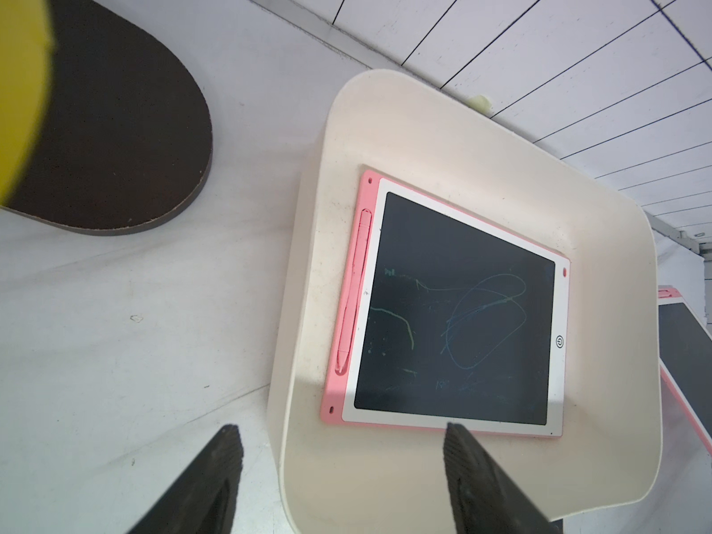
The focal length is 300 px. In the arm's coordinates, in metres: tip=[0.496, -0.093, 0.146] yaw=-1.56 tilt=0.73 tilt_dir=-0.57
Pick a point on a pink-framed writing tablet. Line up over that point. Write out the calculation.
Pink-framed writing tablet: pixel (452, 309)
Where the gripper would land: (253, 367)
Offset right in the picture ≈ 0.163 m
Offset up in the picture ≈ 0.037 m
Picture right, in the arm's axes = (cos(yaw), sin(yaw)) = (cos(-1.56), sin(-1.56)) = (0.011, -1.000)
Picture up, in the arm's axes = (-sin(yaw), cos(yaw)) = (1.000, 0.011)
Move = offset right * picture right + offset up * picture up = 0.163 * (0.011, -1.000) + 0.037 * (1.000, 0.011) = (0.039, -0.163) m
Goal = tip + move = (0.496, -0.093) + (0.039, -0.163) = (0.535, -0.256) m
Distance to move = sqrt(0.039^2 + (-0.163)^2) = 0.168 m
Lined up to begin with (within 0.02 m)? 0.168 >= 0.02, so no
